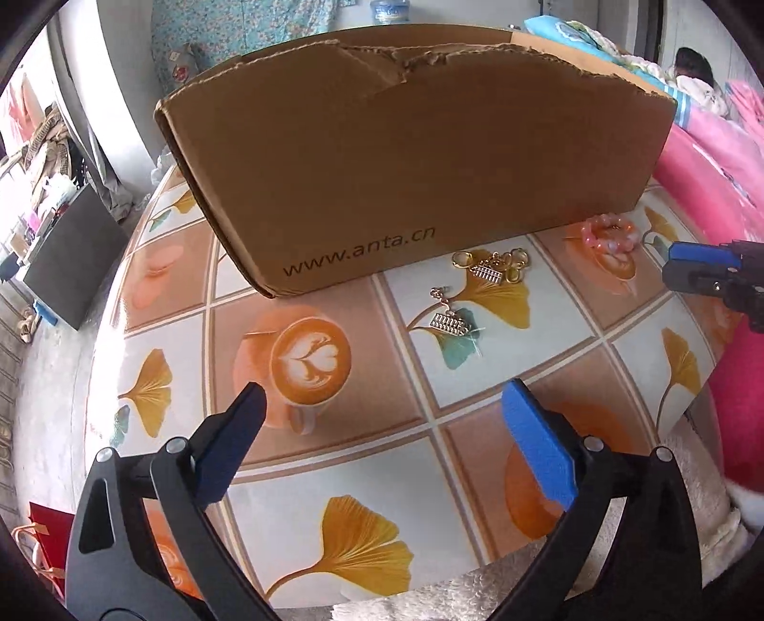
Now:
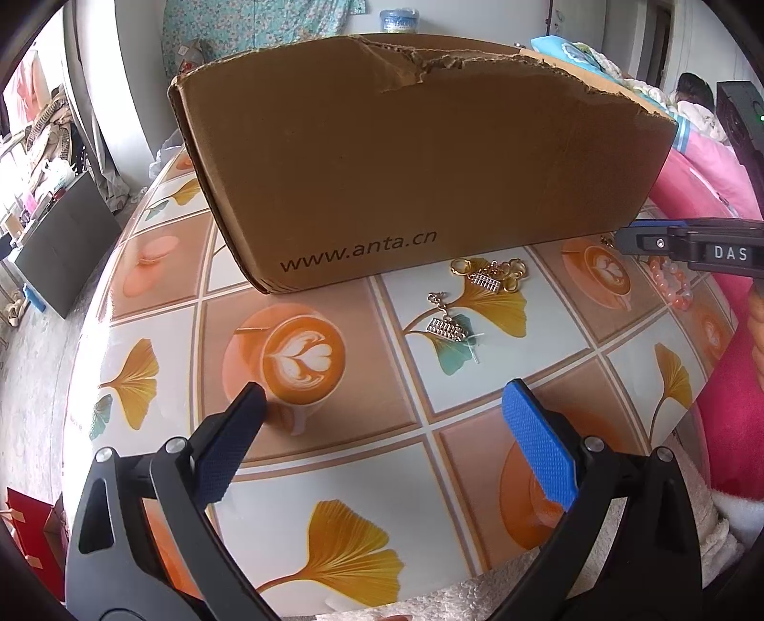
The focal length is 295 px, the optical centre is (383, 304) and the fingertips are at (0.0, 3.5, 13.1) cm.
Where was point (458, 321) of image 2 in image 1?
[461, 315]
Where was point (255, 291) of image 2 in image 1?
[261, 296]
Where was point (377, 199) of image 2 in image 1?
[373, 201]
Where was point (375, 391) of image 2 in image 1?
[381, 389]
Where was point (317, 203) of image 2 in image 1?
[314, 210]
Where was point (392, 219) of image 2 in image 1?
[387, 219]
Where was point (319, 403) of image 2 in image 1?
[327, 402]
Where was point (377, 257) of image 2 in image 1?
[377, 256]
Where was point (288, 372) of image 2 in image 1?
[297, 374]
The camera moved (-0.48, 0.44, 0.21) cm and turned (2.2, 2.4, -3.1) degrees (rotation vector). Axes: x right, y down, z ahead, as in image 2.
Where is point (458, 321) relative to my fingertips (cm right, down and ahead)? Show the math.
In image 1: (461, 315)
Lens distortion: small
Corrected for the turn = (461, 315) rotated by (-2.2, -2.4, 3.1) degrees = (447, 330)
Parallax in x = 447 - 458 = -11 px
Pixels from centre = 447 - 383 = 64 px
Depth = (focal length × move right - pixels from centre × move ahead) / parallax = (295 × (-0.48) - 64 × 0.21) / (-11) = (-141.6 - 13.44) / (-11) = -155.04 / (-11) = 14.1 cm
Right of the camera = (x - centre x) × depth / focal length = (458 - 383) × 14.1 / 295 = 3.6 cm
Down from the camera = (y - centre y) × depth / focal length = (321 - 304) × 14.1 / 295 = 0.8 cm
From the fingertips = (right, down, depth) - fingertips = (3.6, 0.8, 14.1) - (0.0, 3.5, 13.1) = (3.6, -2.7, 1.0) cm
Between the fingers? no
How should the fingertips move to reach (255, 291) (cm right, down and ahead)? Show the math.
In image 1: (261, 296)
Lens distortion: small
Corrected for the turn = (261, 296) rotated by (-2.2, -2.4, 3.1) degrees = (247, 300)
Parallax in y = 300 - 291 = 9 px, too small to triangulate
Depth ≈ 15.2 cm
Right of the camera ≈ -7.1 cm
Down from the camera ≈ -0.7 cm
From the fingertips = (right, down, depth) - fingertips = (-7.1, -0.7, 15.2) - (0.0, 3.5, 13.1) = (-7.1, -4.2, 2.1) cm
Between the fingers? no
